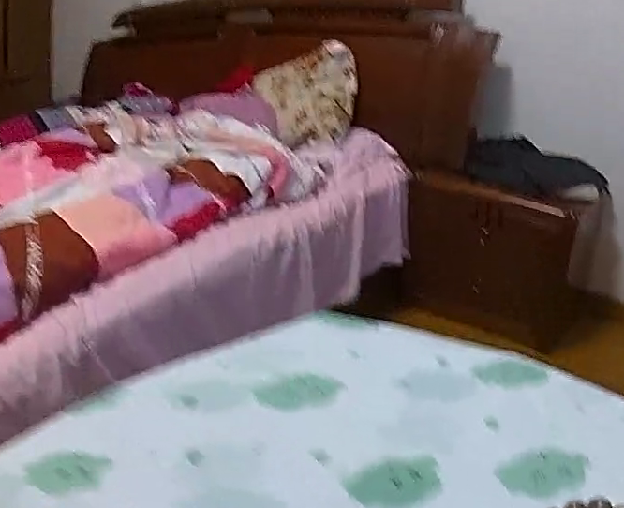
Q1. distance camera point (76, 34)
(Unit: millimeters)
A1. approximately 3103 millimeters

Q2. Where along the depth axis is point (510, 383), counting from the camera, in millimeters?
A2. approximately 457 millimeters

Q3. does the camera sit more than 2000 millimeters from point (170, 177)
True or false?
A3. false

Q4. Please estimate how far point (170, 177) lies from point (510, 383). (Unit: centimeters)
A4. approximately 105.1 centimeters

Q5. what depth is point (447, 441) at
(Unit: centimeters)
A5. approximately 39.5 centimeters

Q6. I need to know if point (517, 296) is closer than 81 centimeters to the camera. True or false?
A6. false

